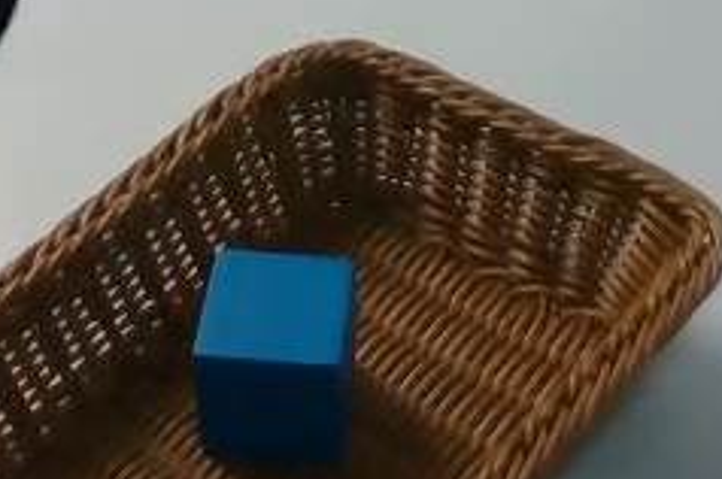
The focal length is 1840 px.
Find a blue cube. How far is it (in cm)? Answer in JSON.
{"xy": [277, 313], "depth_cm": 61.7}
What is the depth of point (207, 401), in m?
0.622
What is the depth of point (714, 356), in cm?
67.9
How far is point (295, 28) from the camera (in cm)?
84.4
